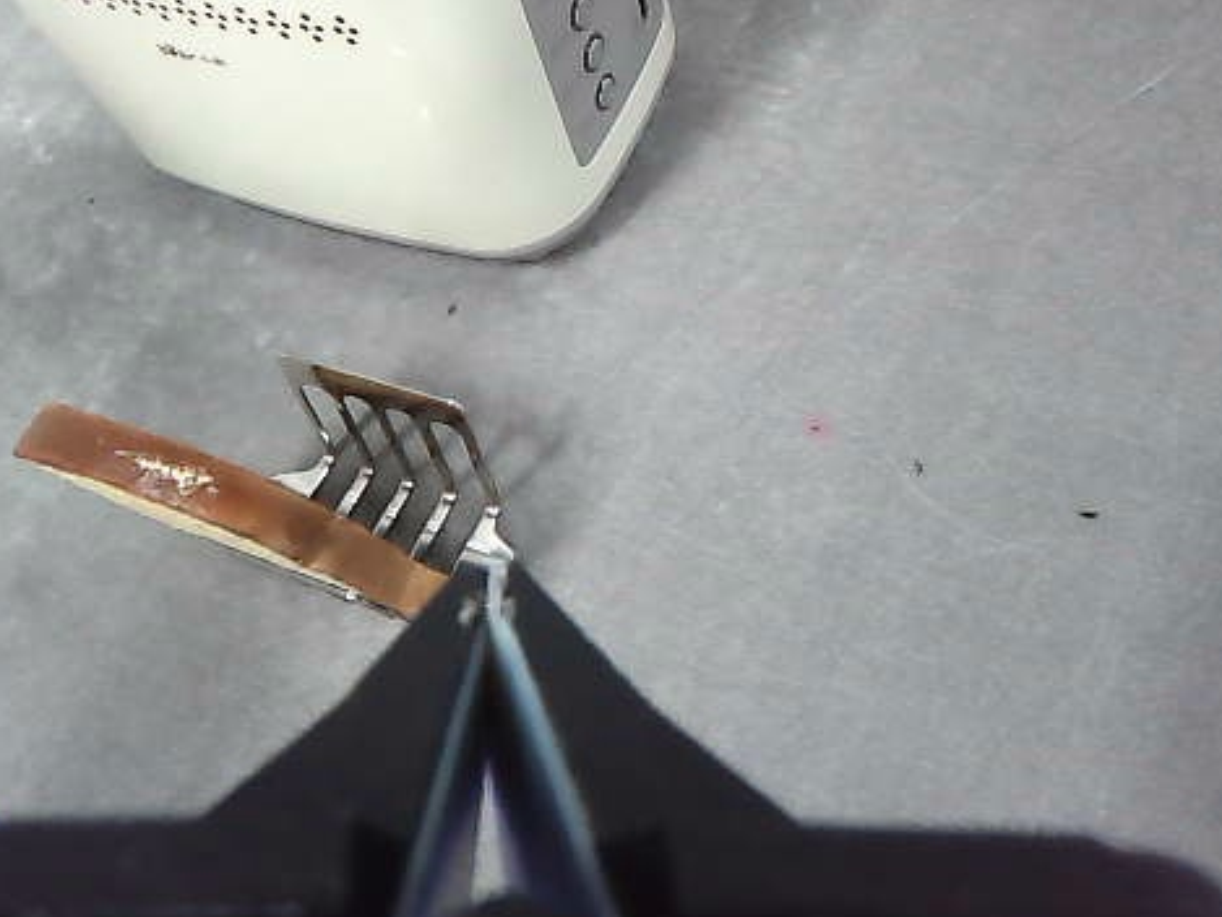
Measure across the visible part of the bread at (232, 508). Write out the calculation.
True size ≈ 2.0 cm
Endpoints: (220, 539), (248, 469)
Apparent size = √((248 − 220)² + (539 − 469)²) = 75 px
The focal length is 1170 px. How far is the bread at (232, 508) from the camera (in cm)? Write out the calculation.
Depth = focal length × true size / apparent size = 1170 × 2.0 / 75 = 31.2 cm
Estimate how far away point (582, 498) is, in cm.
43.0
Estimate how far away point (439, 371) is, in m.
0.475
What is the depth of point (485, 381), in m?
0.466
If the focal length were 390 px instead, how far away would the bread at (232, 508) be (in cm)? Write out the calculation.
Depth = focal length × true size / apparent size = 390 × 2.0 / 75 = 10.4 cm
